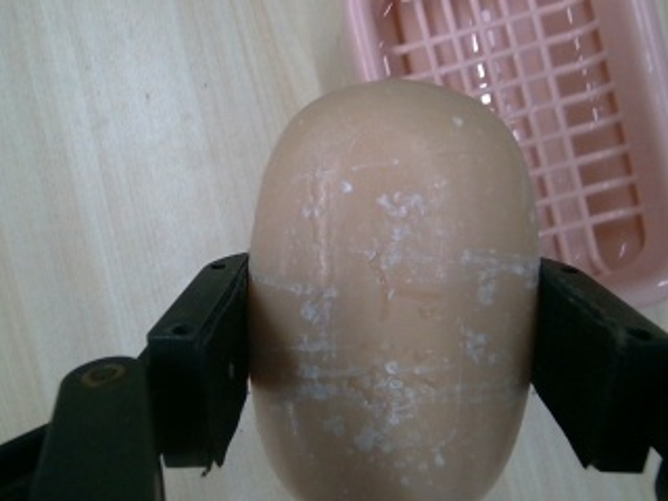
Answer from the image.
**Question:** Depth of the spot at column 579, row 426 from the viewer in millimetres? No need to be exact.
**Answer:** 74 millimeters

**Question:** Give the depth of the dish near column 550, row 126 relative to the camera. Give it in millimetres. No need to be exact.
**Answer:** 143 millimeters

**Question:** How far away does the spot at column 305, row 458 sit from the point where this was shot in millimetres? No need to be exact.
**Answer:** 80 millimeters

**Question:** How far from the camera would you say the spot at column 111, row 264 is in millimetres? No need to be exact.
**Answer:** 167 millimeters

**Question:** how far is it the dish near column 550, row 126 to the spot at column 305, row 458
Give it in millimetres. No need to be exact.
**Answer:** 123 millimeters

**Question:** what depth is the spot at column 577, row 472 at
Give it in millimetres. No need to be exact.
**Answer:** 165 millimeters

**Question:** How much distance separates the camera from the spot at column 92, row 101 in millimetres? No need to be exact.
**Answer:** 164 millimeters

